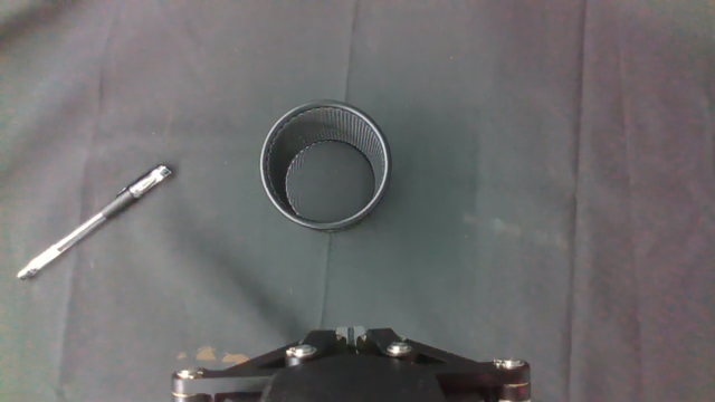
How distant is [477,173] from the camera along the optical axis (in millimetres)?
441

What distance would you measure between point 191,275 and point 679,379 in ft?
1.366

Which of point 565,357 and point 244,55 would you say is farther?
point 244,55

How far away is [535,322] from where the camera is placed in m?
0.425

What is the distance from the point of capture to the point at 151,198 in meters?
0.433

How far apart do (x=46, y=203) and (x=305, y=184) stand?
0.219 metres

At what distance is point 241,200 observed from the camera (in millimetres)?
434

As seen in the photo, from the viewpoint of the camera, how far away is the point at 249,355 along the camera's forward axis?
1.368 ft

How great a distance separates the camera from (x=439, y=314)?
42.4 cm

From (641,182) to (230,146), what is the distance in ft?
1.181

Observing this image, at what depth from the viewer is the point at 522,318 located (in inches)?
16.73

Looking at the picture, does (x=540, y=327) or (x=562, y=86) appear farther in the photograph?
(x=562, y=86)

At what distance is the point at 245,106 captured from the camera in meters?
0.445

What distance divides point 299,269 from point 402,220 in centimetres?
9.7

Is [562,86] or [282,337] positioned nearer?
[282,337]

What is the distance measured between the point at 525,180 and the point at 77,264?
0.387 m

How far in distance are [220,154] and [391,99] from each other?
0.517 ft

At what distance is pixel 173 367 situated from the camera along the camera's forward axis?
415 millimetres

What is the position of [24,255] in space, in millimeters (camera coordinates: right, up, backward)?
(-282, -49, -424)

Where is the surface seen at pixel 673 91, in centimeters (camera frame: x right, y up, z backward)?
(28.0, 9.5, -45.5)

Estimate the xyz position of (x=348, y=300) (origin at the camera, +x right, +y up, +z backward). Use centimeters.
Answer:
(-1.1, -8.8, -42.4)
